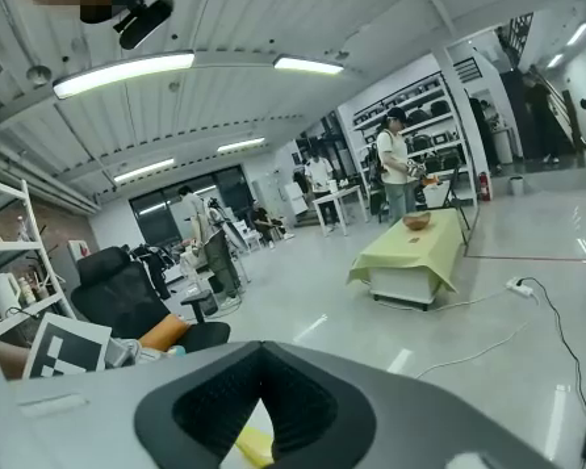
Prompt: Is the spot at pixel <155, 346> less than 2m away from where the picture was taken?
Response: Yes.

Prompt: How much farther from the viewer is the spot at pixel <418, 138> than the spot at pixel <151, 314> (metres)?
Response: About 1.85m.

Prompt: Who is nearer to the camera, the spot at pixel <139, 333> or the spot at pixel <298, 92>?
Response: The spot at pixel <139, 333>.

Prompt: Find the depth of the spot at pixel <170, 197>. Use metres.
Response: About 3.95m.

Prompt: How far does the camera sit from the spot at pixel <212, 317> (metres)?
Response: About 2.18m.

